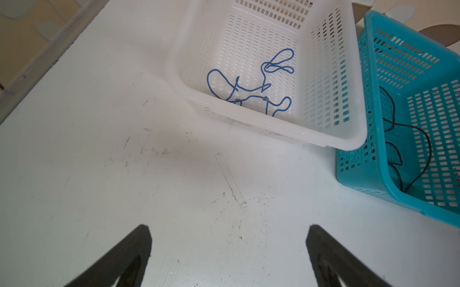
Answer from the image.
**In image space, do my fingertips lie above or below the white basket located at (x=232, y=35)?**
below

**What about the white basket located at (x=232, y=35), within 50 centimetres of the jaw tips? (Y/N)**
Y

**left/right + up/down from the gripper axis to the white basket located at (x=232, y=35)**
0.7 centimetres right, 12.7 centimetres up

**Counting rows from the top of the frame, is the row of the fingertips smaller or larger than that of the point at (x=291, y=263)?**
smaller

